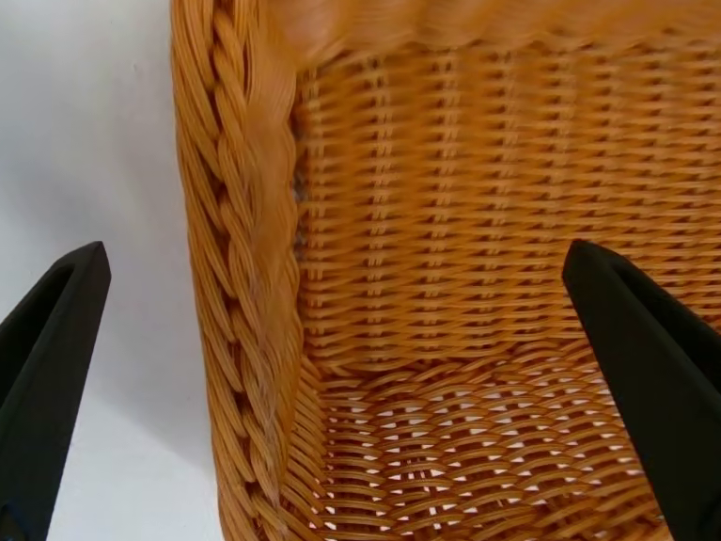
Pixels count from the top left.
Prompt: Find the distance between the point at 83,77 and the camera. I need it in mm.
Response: About 187 mm.

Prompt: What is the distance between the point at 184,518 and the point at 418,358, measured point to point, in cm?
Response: About 12.1 cm apart.

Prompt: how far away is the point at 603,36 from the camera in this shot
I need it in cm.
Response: Close to 21.6 cm.

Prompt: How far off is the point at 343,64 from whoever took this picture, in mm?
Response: Approximately 193 mm.

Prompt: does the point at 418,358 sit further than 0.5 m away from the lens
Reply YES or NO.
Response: NO

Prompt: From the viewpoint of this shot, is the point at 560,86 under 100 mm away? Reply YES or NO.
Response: NO

